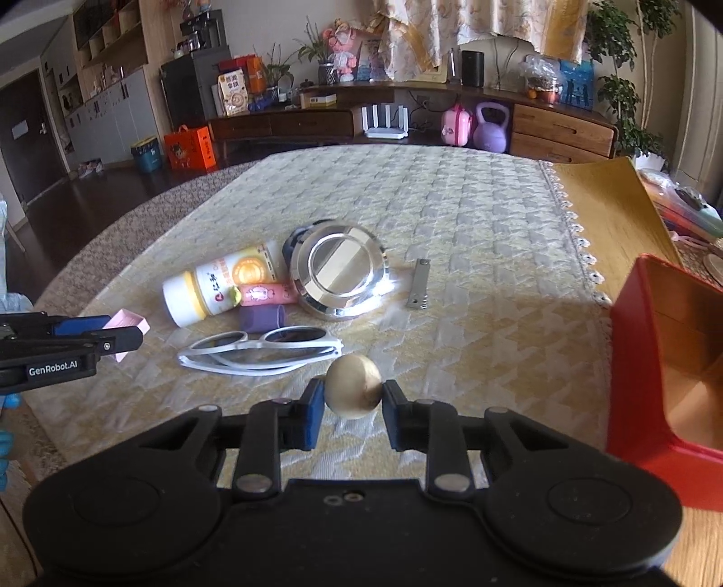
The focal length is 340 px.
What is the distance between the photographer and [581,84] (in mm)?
1143

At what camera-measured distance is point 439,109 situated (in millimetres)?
1628

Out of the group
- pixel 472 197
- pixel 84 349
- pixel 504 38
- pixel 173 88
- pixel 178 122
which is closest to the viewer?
pixel 84 349

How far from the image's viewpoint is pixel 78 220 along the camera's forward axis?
1.945 meters

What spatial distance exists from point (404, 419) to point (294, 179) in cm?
46.8

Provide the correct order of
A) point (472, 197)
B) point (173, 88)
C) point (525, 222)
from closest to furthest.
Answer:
point (525, 222) → point (472, 197) → point (173, 88)

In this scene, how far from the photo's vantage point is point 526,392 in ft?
0.658

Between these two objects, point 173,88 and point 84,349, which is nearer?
point 84,349

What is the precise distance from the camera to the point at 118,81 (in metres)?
2.048

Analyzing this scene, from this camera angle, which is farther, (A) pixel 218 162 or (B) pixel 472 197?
(A) pixel 218 162

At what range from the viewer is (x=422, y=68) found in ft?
4.722

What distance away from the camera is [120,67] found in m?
2.115

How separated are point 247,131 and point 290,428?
231.2 cm

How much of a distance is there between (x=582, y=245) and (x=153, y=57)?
321.3cm

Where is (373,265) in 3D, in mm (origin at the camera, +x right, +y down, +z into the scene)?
(13, -32, 249)

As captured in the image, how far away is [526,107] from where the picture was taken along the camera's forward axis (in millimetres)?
1179

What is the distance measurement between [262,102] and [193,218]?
1952 millimetres

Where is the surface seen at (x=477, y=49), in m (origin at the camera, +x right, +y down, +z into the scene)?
(0.645, -1.373, 1.305)

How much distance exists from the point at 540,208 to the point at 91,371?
1.600 ft

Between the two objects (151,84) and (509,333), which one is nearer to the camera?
(509,333)

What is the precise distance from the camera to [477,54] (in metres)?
1.283

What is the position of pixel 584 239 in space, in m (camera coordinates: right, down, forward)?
(0.272, -0.081, 0.328)

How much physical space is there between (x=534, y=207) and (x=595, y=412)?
0.299 metres
